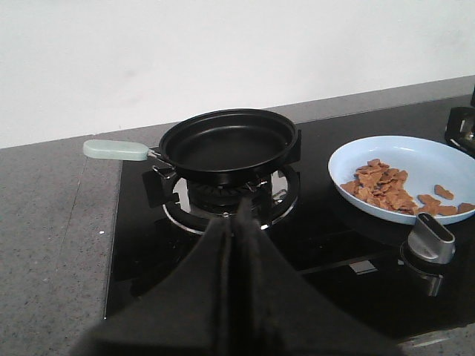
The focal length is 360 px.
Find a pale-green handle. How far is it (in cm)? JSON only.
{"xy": [94, 148], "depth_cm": 36.3}
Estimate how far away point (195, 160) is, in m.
0.454
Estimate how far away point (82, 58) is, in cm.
62.0
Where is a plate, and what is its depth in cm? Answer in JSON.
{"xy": [433, 163], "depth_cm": 49.0}
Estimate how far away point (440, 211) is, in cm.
40.3
